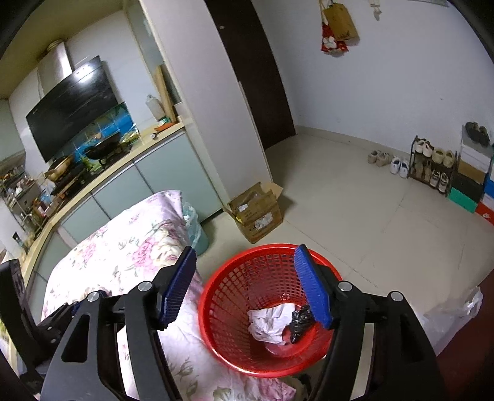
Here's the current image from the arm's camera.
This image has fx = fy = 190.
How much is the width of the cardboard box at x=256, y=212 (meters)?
Probably around 0.322 m.
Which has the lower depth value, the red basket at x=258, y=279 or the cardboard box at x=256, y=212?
The red basket, it seems.
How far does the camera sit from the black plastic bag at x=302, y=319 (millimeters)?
310 mm, roughly.
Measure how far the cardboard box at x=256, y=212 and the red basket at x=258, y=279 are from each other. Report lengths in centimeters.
Close to 77.2 cm.
